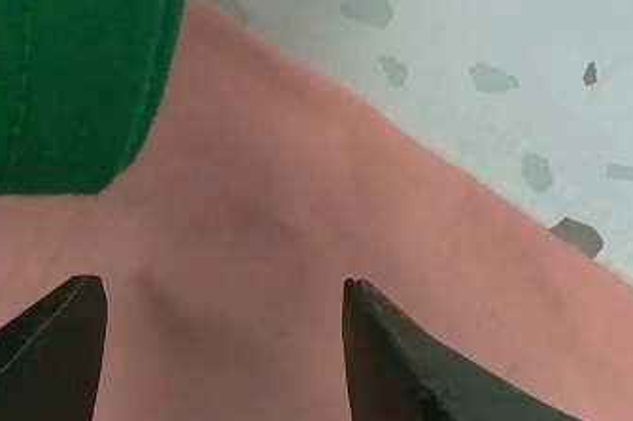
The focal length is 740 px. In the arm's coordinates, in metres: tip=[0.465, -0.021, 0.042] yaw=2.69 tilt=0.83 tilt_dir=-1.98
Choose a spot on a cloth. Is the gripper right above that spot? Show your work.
Cloth: at (273, 189)
Where the gripper would land: (230, 273)
Offset right in the image ≈ 0.010 m
Offset up in the image ≈ 0.020 m
Image right, in the arm's axes = (cos(yaw), sin(yaw)) = (cos(2.69), sin(2.69)) = (-0.900, 0.436)
Image up, in the arm's axes = (-sin(yaw), cos(yaw)) = (-0.436, -0.900)
Move = offset right × image right + offset up × image up = 0.010 × (-0.900, 0.436) + 0.020 × (-0.436, -0.900) = (-0.018, -0.014) m
New position = tip + move = (0.465, -0.021) + (-0.018, -0.014) = (0.447, -0.035) m
Distance to move = √((-0.018)² + (-0.014)²) = 0.023 m
Lined up (within 0.02 m)? 0.023 ≥ 0.02, so no
